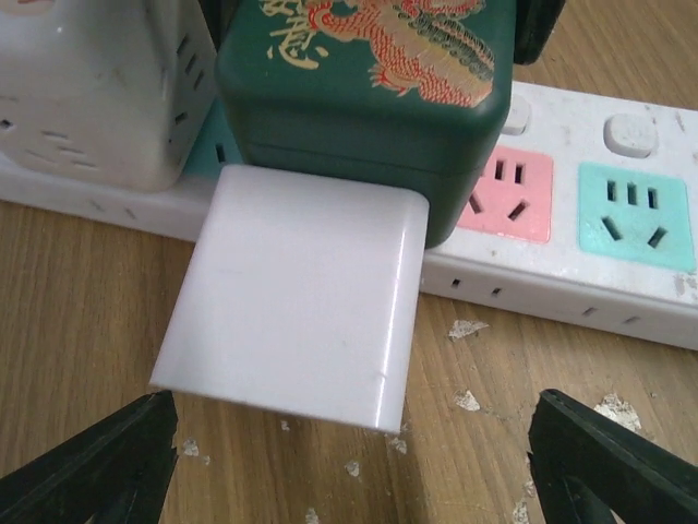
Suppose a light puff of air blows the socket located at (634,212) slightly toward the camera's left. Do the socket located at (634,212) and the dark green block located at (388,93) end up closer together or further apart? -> closer together
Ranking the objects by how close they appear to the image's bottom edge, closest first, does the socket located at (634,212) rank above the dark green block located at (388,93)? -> yes
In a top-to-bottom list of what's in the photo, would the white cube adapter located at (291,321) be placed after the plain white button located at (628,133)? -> yes
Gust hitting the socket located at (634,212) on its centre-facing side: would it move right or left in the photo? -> right
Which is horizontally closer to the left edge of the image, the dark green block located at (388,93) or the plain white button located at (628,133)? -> the dark green block
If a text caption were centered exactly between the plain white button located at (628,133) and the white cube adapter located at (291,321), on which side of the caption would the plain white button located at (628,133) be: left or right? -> right
